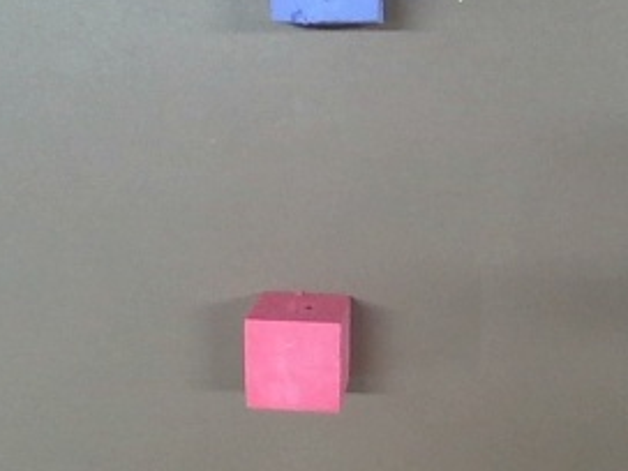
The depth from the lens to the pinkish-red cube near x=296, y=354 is 0.556 m.
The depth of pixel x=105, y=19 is 0.586 m.
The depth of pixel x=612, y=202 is 0.566 m.
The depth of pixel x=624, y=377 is 0.589 m.
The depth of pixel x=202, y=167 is 0.598 m.
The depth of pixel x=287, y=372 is 0.560 m.
